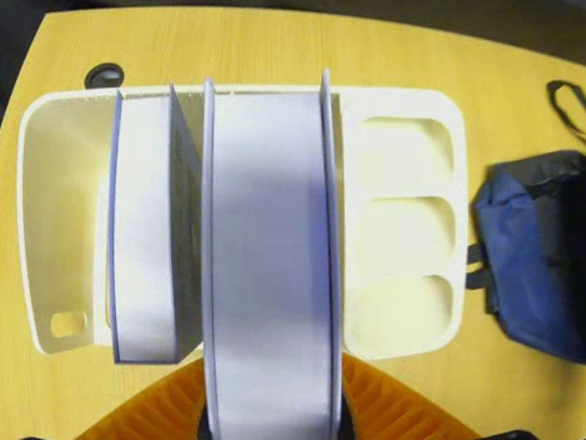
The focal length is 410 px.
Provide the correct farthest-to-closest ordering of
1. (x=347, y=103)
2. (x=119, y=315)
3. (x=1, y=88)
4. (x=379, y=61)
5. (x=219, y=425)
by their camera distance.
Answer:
(x=1, y=88) → (x=379, y=61) → (x=347, y=103) → (x=119, y=315) → (x=219, y=425)

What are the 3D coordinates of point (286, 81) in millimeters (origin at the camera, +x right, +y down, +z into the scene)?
(-7, -205, 495)

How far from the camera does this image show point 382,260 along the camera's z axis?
0.293 metres

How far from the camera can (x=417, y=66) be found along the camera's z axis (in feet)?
1.689

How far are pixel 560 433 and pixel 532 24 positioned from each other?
0.708m

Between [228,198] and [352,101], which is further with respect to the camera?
[352,101]

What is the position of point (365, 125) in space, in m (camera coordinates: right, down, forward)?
(0.054, -0.079, 0.287)

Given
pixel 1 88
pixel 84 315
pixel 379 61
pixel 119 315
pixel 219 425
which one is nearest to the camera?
pixel 219 425

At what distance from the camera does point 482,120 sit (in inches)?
19.76

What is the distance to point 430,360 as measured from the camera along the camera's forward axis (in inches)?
17.16

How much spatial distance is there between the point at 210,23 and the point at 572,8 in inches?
21.26

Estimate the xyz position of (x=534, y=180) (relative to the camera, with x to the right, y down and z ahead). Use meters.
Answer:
(0.310, -0.051, 0.445)

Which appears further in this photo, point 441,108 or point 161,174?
point 441,108

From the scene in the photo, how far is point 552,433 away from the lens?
1.379 feet

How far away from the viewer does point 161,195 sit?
0.190 m

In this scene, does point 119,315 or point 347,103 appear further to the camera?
point 347,103

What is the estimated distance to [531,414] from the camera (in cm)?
42.9

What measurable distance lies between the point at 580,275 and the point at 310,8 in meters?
0.561

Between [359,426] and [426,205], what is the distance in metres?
0.236

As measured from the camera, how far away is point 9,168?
1.389 feet

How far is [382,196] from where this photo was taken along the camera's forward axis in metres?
0.286

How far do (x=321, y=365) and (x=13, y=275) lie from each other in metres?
0.450

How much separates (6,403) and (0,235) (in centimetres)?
24.5
